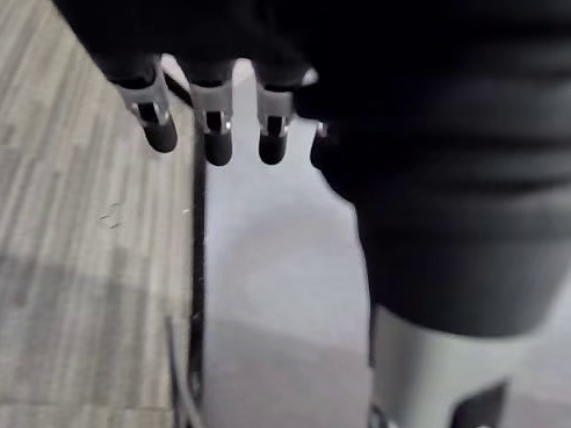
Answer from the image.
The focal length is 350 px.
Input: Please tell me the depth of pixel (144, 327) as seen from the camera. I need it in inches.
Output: 30.5
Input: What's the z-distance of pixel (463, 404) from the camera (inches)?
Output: 5.8
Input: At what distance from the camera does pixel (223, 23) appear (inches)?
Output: 2.4
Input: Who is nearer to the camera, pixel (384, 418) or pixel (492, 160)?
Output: pixel (492, 160)
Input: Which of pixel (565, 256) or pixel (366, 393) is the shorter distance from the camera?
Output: pixel (565, 256)
